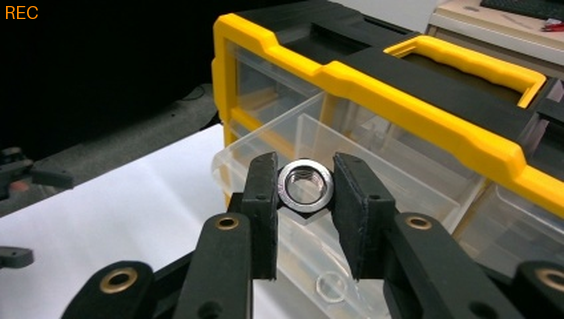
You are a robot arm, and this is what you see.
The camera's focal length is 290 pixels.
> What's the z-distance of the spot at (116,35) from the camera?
around 47.1 in
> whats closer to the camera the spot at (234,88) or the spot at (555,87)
the spot at (555,87)
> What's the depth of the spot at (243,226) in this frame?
around 2.7 in
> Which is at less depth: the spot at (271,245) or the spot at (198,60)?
the spot at (271,245)
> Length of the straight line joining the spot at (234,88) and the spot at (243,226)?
around 10.7 in
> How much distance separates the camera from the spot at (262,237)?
around 3.1 in
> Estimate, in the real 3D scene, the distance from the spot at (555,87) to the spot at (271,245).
around 10.5 in
